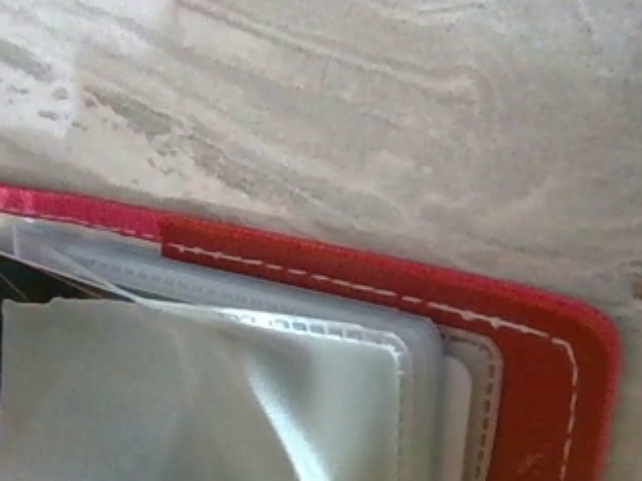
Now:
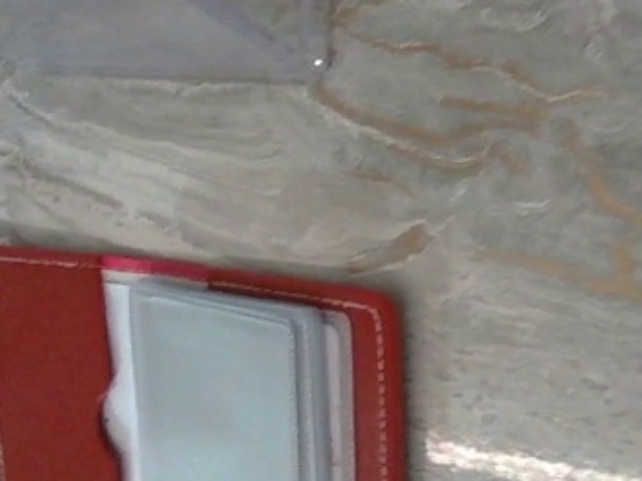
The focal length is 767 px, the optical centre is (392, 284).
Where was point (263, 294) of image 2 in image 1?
[399, 315]
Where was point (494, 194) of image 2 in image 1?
out of view
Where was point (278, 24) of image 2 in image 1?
out of view
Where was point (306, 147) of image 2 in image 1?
out of view
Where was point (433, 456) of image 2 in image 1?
out of view
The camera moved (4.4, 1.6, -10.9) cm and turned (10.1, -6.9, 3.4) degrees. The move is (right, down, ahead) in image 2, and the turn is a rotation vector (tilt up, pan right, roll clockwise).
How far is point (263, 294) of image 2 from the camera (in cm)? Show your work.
Same point in image 1: (399, 315)
Lens distortion: small
Without the rotation = (399, 315) rotated by (-10.1, 6.9, -3.4) degrees = (499, 451)
Parallax in x = 499 - 263 = 236 px
Pixels from centre = 499 - 392 = 107 px
Depth = (focal length * move right - pixels from centre * move ahead) / parallax = (767 * 4.4 - 107 * (-10.9)) / 236 = (3374.8 - (-1166.3)) / 236 = 4541.1 / 236 = 19.2 cm
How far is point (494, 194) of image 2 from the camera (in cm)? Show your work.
Same point in image 1: out of view, so can't triangulate
Estimated depth ≈ 15.8 cm
